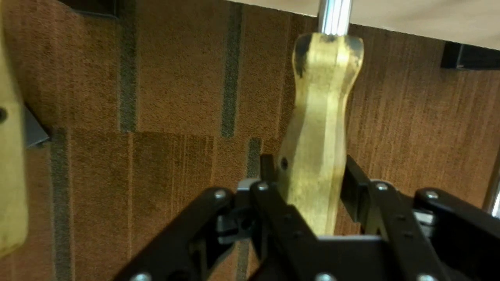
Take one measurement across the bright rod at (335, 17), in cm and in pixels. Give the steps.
Real size ≈ 1.5 cm
Endpoints: (318, 17), (349, 17)
Size in the image = 349 - 318 = 31 px
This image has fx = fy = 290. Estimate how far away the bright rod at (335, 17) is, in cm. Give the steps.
Depth = focal length × real size / size in the image = 290 × 1.5 / 31 = 14.0 cm
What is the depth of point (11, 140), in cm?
10.9
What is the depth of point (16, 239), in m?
0.116
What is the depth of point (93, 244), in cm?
92.4
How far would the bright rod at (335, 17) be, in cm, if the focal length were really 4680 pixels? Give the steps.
Depth = focal length × real size / size in the image = 4680 × 1.5 / 31 = 226.5 cm
